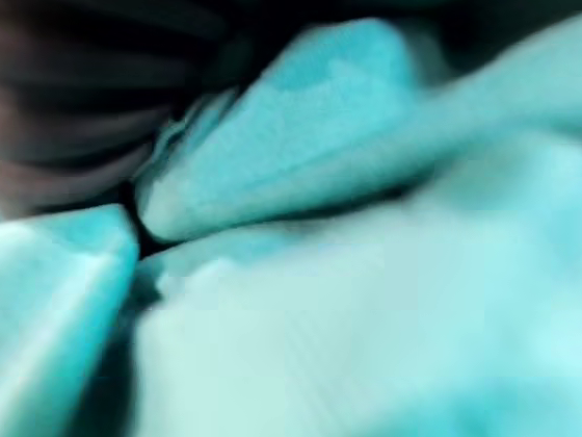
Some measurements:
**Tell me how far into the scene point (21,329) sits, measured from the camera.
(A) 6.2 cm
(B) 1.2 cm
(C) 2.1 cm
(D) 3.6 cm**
A

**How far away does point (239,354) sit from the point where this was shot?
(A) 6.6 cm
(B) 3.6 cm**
A

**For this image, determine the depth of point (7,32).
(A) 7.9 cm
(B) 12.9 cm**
A

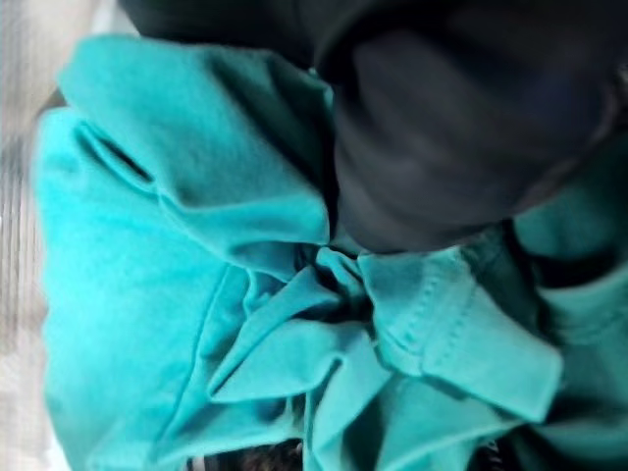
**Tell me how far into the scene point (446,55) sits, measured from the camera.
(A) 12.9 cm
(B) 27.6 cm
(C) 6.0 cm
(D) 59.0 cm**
C

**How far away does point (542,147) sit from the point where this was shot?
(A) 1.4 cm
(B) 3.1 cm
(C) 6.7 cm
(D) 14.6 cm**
C

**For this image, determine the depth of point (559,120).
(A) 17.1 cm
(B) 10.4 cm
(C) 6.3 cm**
C

